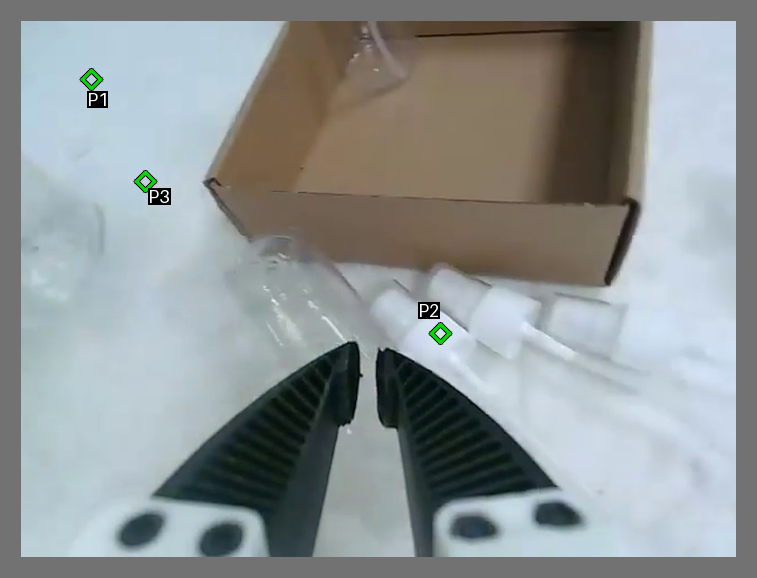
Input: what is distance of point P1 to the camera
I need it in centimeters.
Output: 41.6 cm
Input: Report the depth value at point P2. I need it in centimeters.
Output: 23.3 cm
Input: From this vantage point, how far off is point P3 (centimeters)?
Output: 34.2 cm
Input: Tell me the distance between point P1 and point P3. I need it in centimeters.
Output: 14.9 cm
